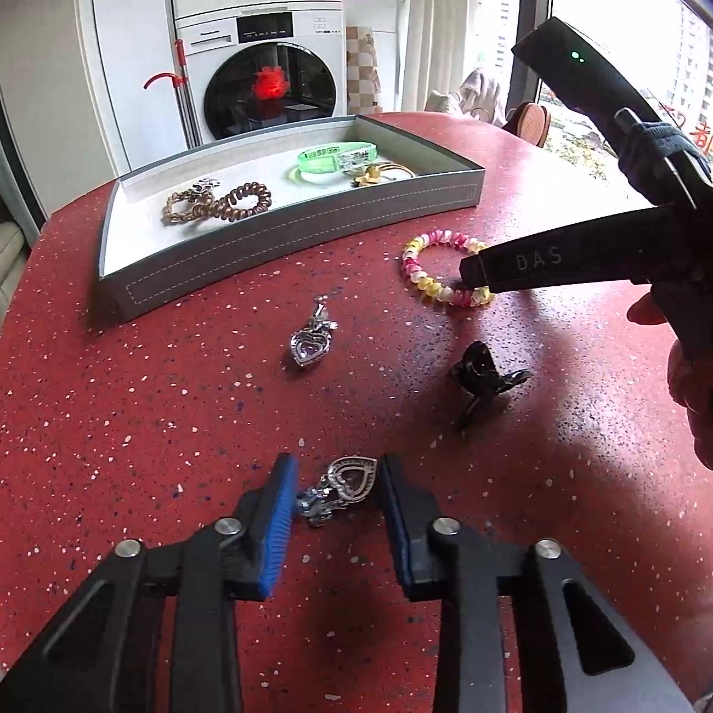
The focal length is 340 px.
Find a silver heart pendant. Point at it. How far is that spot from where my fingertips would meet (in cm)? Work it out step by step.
Where the fingertips would meet: at (336, 463), depth ≈ 13.1 cm
Silver heart pendant: at (347, 485), depth ≈ 12.4 cm
Ahead = object depth - fingertip depth = 12.4 - 13.1 = -0.7 cm
Right of the fingertips ≈ 0.4 cm
Down from the fingertips ≈ 0.7 cm
Total distance = √(ahead² + right² + down²) = √((-0.7)² + 0.4² + 0.7²) = 1.1 cm
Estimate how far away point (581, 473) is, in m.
0.122
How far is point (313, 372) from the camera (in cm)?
15.6
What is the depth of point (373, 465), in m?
0.129
